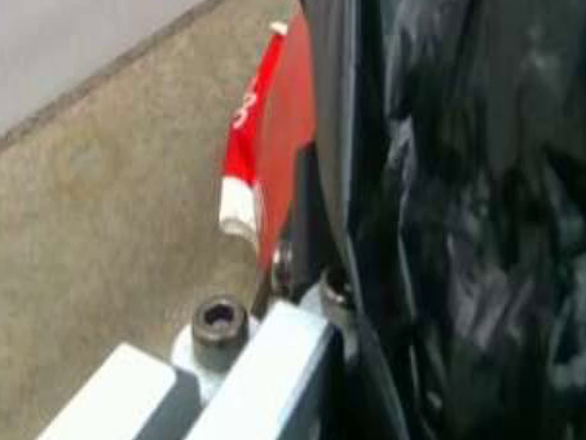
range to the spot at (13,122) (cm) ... 40.7
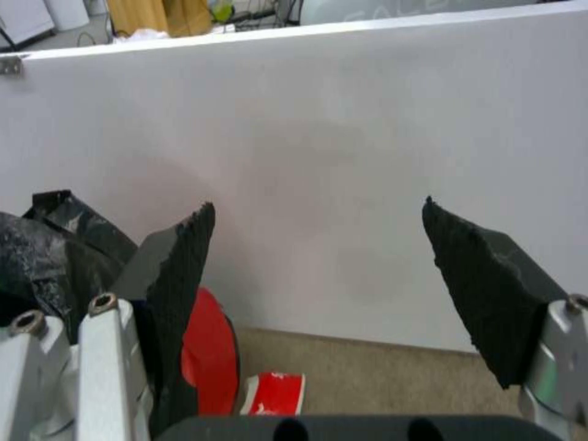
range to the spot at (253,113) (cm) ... 37.4
